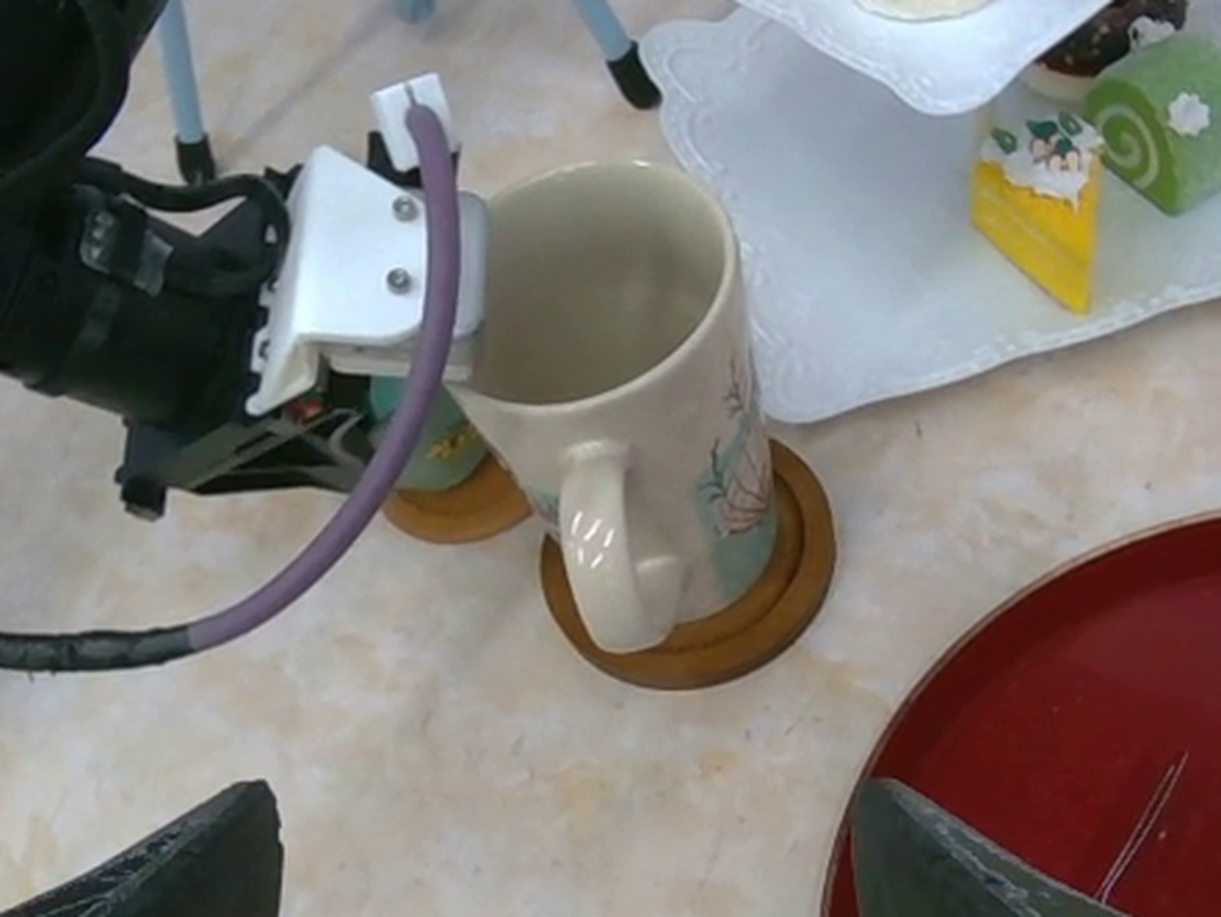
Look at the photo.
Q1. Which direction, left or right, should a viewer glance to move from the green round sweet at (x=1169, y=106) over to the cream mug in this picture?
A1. left

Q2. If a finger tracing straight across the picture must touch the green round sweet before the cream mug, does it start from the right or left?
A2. right

